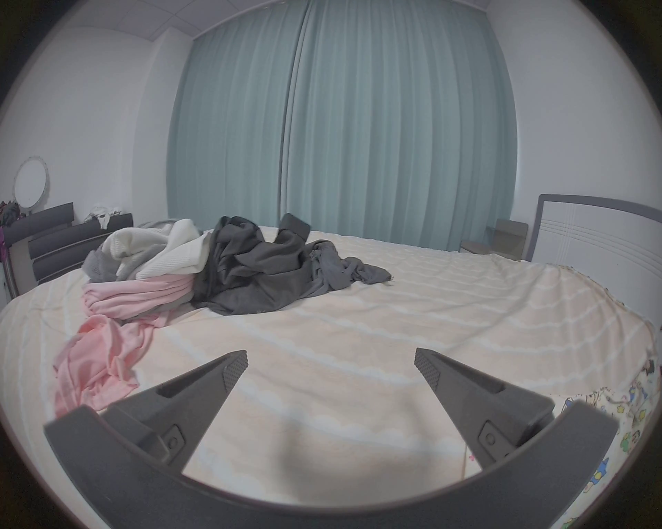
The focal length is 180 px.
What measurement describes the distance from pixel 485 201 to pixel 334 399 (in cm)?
158.0

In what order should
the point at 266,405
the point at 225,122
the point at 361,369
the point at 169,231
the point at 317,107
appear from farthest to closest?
the point at 225,122 > the point at 317,107 > the point at 169,231 > the point at 361,369 > the point at 266,405

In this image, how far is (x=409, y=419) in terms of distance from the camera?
0.122 metres

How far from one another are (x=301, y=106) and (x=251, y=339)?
1.502 metres

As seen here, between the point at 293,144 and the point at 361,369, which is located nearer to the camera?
the point at 361,369

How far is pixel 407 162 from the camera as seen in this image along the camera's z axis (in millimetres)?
1024

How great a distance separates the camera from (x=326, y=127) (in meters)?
1.056

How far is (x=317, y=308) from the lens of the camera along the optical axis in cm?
30.2

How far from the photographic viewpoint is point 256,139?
1175mm

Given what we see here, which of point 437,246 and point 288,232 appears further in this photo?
point 437,246

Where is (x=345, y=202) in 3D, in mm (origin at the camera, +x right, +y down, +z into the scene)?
(109, -429, 1195)

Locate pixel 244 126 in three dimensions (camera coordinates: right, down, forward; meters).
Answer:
(-0.698, -1.141, 1.157)

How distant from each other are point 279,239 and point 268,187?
1197 mm

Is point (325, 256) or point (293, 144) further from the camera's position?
point (293, 144)

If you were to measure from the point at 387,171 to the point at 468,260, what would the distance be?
0.752m

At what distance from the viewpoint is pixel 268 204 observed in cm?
131.8

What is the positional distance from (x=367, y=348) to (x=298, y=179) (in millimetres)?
1270

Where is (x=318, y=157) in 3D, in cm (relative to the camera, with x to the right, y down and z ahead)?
(-8.1, -75.2, 113.6)

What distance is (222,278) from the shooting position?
0.901 ft

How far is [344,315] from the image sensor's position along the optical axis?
28.8 cm

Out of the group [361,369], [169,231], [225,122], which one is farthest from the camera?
[225,122]

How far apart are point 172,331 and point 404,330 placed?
34.8cm

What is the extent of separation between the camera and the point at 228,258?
278 mm
